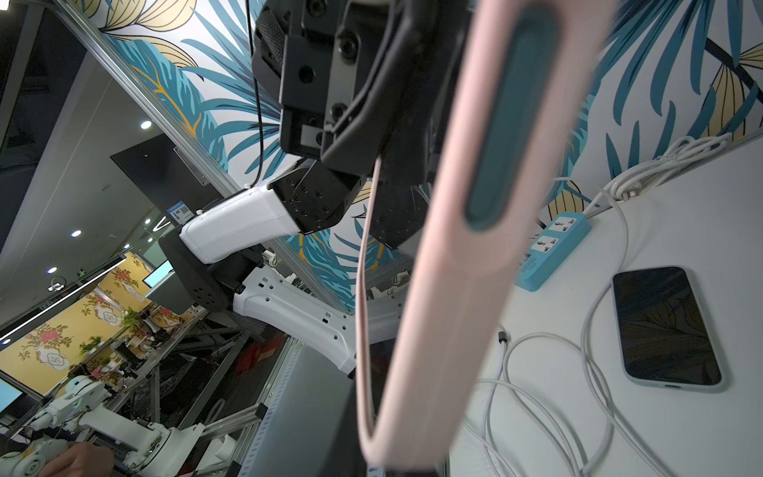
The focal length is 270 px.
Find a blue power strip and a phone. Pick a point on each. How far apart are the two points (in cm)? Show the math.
Blue power strip: pixel (557, 241), depth ≈ 47.0 cm
Phone: pixel (666, 343), depth ≈ 29.8 cm
Gap across the image ≈ 10.3 cm
Depth gap = 47.0 − 29.8 = 17.2 cm
Distance = √(gap across the image² + depth gap²) = √(10.3² + 17.2²) = 20.0 cm
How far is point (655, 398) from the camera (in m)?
0.28
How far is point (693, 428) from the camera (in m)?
0.25
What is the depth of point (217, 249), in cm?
33.5
